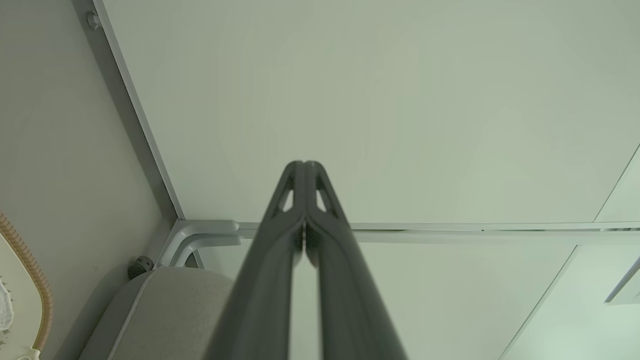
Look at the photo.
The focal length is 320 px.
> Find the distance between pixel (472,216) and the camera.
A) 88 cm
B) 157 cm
A
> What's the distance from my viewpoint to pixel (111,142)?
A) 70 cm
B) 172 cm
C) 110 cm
A
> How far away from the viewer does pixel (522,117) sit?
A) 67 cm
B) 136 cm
A
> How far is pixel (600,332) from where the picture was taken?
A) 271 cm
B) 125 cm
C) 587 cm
B
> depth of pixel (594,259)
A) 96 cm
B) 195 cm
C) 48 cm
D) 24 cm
A
